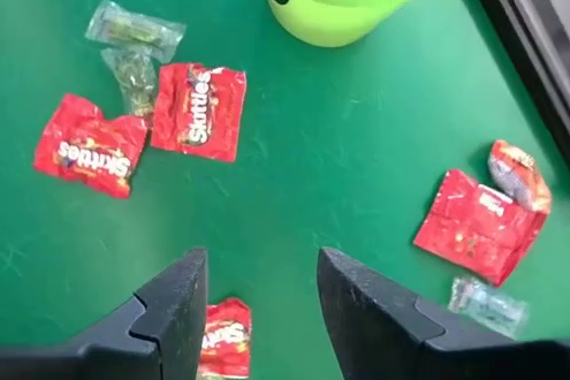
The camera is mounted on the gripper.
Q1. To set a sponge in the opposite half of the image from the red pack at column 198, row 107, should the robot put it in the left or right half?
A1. Right.

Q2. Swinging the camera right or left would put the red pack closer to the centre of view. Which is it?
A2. Left.

